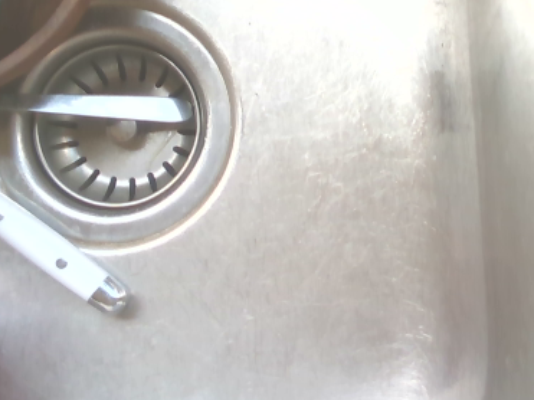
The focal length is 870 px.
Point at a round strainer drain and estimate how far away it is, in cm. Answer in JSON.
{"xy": [107, 163], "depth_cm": 40.8}
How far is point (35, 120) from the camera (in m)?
0.406
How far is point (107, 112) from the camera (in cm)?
40.3
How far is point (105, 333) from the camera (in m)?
0.395
